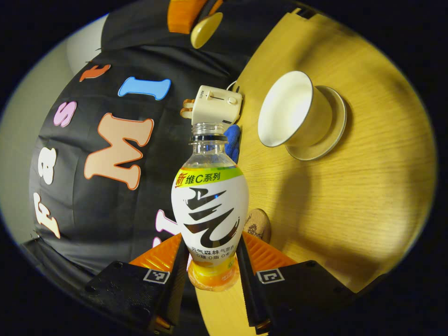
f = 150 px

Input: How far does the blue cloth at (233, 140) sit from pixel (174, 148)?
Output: 15.7 inches
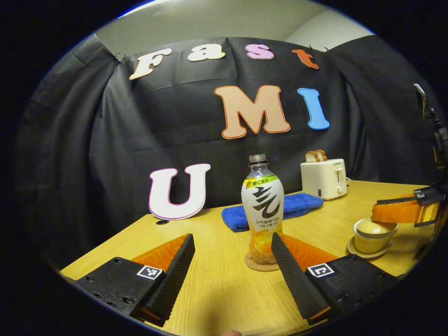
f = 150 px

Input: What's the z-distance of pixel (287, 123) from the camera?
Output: 28.7 inches
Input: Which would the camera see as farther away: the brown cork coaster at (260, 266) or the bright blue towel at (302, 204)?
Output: The bright blue towel
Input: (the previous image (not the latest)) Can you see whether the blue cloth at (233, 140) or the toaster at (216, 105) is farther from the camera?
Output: The toaster
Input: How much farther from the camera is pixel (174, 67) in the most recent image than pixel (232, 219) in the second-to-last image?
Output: 24.4 inches
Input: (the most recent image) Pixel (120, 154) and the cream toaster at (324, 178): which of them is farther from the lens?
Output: Pixel (120, 154)
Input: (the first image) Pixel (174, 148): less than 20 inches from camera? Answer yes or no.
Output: No
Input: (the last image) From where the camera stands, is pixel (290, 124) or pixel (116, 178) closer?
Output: Pixel (116, 178)
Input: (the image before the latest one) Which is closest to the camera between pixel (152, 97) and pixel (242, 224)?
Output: Pixel (242, 224)
